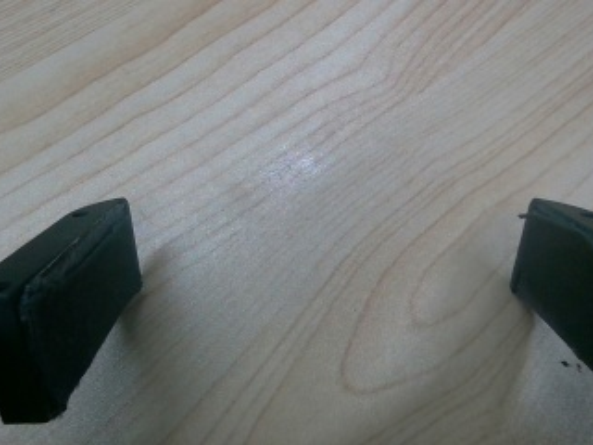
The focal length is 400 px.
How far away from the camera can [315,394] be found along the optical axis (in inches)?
3.54

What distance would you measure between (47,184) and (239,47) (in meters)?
0.07

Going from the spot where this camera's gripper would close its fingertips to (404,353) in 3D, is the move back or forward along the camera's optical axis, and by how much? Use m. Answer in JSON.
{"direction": "back", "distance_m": 0.018}

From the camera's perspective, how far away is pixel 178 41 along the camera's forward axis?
0.415ft

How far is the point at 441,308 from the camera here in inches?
3.82

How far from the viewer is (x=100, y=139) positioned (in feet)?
0.37

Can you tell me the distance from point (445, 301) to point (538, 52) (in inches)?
3.47

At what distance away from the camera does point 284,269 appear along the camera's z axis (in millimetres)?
100

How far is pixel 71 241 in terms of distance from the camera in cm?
6.9

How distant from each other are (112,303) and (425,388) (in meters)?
0.07

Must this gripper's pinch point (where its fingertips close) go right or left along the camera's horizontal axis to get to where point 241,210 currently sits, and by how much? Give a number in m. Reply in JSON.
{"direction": "left", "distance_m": 0.024}

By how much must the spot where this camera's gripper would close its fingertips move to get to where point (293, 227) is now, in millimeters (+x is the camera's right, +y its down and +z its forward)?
(-10, -1, -7)

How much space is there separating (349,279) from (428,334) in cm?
2.3

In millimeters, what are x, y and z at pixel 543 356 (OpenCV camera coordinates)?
(58, 31, 93)

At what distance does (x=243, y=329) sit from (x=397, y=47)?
0.319ft

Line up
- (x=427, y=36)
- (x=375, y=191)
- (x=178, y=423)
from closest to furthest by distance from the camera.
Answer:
(x=178, y=423) → (x=375, y=191) → (x=427, y=36)

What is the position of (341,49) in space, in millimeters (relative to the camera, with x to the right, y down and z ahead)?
(14, -54, 126)

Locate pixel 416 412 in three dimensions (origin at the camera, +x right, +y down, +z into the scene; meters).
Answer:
(0.026, 0.042, 0.089)

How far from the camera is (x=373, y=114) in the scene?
11.7cm

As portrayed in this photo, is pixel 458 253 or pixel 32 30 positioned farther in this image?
pixel 32 30

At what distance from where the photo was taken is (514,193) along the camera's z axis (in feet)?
0.36

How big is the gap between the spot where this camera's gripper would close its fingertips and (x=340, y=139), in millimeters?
26

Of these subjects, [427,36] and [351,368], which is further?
[427,36]

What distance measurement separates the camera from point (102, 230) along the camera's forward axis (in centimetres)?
7.5

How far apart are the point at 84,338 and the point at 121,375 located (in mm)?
26

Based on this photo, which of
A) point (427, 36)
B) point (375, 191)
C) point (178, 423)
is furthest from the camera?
point (427, 36)
